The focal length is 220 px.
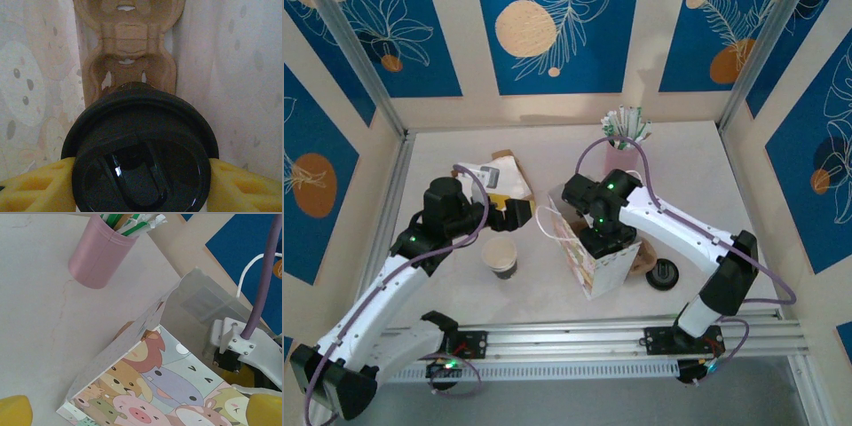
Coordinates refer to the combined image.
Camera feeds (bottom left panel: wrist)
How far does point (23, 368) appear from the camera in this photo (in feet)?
1.08

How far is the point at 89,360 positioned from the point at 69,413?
114 mm

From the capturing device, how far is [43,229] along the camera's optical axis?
1.725 feet

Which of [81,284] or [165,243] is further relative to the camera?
[165,243]

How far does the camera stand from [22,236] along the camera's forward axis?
474mm

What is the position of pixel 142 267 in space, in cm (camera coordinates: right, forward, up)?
(0.5, 69.3, 16.8)

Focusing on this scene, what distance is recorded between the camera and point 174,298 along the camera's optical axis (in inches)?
10.32

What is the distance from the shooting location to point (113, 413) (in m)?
0.25

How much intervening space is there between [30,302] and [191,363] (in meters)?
0.35

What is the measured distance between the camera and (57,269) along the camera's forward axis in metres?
0.48

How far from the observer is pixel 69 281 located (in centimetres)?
48.3

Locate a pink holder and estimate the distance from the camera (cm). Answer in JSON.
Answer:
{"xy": [99, 253], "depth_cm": 43.9}

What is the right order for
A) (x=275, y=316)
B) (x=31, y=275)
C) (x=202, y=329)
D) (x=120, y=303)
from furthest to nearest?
(x=275, y=316) → (x=120, y=303) → (x=31, y=275) → (x=202, y=329)

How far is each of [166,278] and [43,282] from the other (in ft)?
1.39

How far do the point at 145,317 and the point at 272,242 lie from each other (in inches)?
4.66

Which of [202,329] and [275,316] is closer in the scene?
[202,329]

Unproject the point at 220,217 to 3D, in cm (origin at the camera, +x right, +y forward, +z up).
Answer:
(26.3, 72.3, 33.8)

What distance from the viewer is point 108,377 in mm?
213
